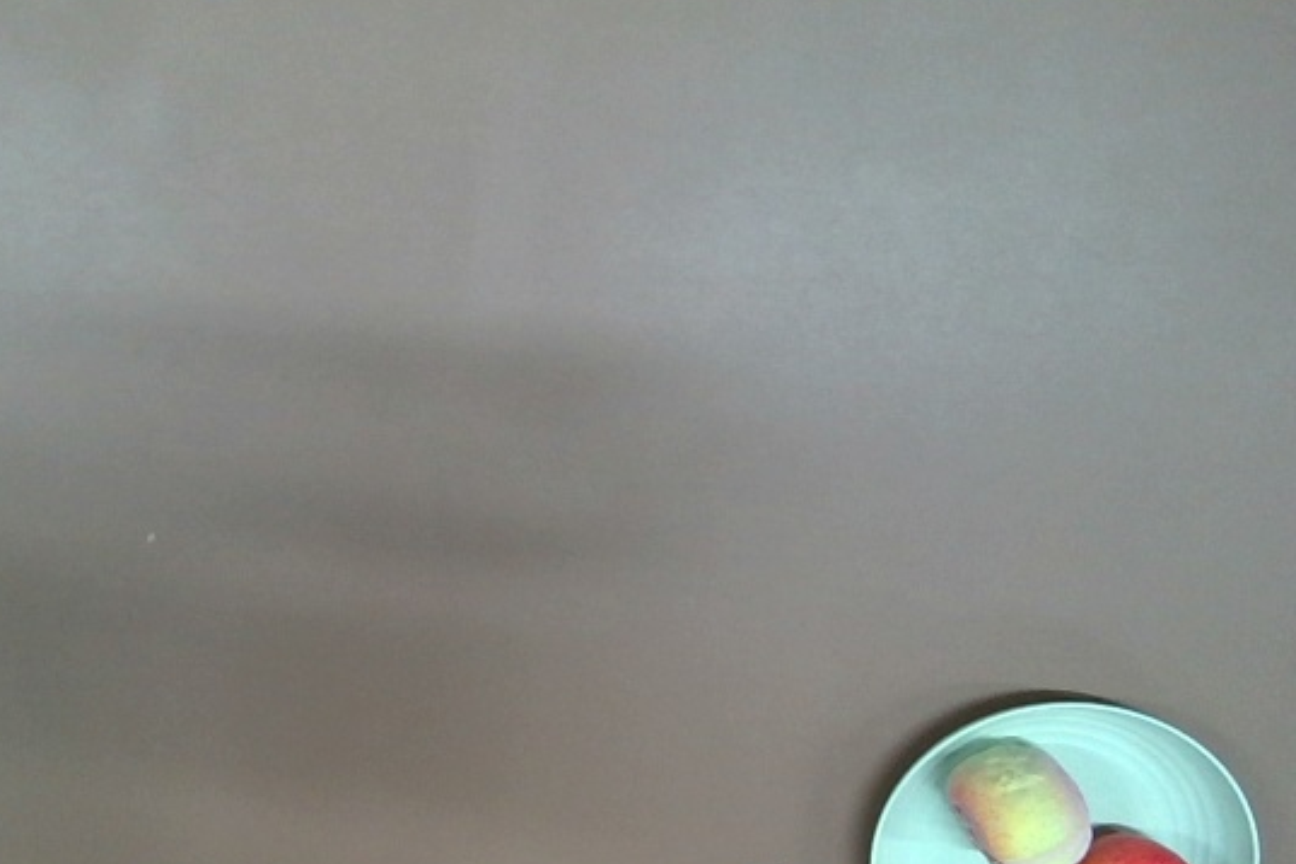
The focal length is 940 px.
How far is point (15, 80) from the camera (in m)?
0.58
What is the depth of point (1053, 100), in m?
0.49
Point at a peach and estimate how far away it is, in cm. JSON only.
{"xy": [1014, 797], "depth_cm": 53.1}
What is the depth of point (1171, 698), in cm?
56.6
